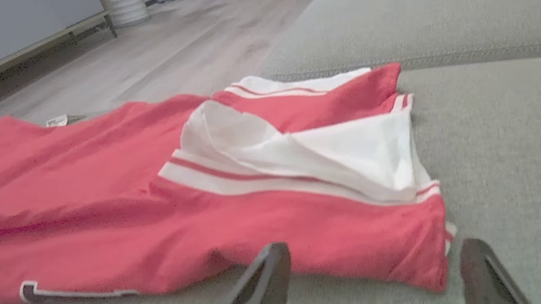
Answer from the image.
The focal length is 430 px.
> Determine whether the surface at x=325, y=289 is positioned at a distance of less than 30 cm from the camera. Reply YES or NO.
YES
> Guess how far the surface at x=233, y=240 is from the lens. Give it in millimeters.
193 mm.
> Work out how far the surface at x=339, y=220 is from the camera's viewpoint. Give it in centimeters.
Close to 18.8 cm.
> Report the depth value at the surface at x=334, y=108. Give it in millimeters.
Roughly 304 mm from the viewpoint.
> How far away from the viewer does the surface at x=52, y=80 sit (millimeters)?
Somewhere near 2464 mm.
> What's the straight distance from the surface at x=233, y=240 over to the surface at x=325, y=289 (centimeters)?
Best guess: 4.6 cm.
